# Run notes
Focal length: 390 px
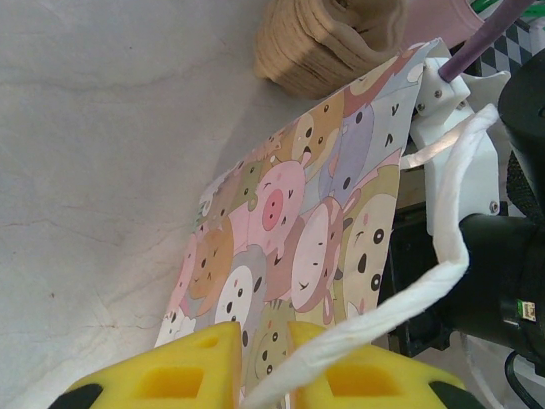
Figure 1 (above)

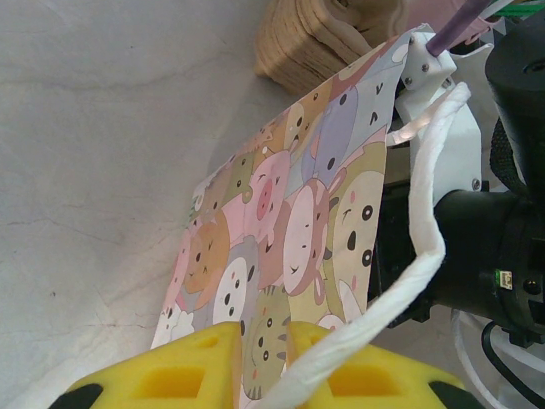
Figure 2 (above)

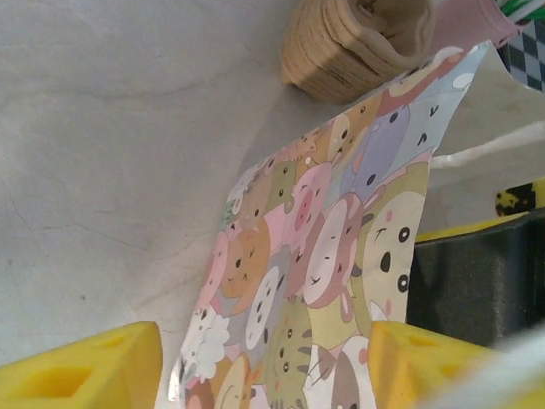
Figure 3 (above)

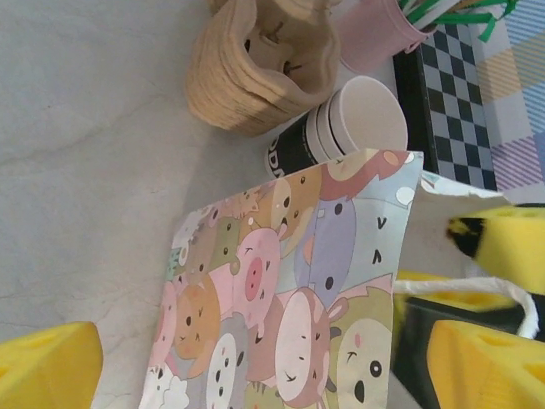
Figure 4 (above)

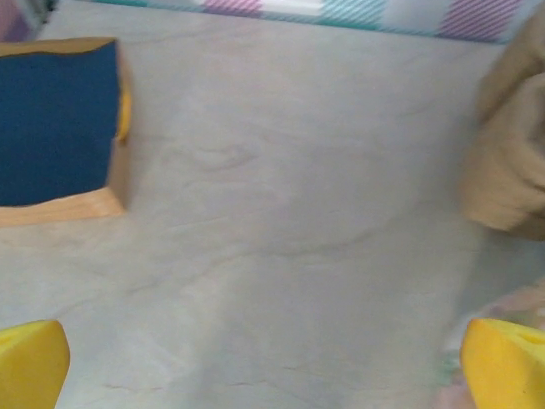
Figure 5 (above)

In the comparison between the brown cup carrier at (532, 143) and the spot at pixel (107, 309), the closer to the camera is the brown cup carrier at (532, 143).
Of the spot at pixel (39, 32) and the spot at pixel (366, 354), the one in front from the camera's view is the spot at pixel (366, 354).
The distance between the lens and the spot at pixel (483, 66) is 53.2 centimetres.
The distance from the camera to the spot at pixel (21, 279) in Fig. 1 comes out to 29.5 centimetres.
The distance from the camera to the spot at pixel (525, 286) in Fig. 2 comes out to 14.7 centimetres.
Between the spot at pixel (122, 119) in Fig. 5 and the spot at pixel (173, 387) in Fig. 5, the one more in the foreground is the spot at pixel (173, 387) in Fig. 5.
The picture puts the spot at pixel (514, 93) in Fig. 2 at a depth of 9.6 centimetres.
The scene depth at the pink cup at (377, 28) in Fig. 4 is 51.0 centimetres.
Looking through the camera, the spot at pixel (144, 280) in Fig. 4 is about 36.1 centimetres away.
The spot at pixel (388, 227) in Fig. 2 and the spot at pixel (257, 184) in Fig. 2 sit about 8.1 centimetres from each other.
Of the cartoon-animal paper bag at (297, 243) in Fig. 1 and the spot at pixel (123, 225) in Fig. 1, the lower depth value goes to the cartoon-animal paper bag at (297, 243) in Fig. 1.
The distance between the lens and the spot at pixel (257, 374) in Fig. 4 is 19.6 centimetres.
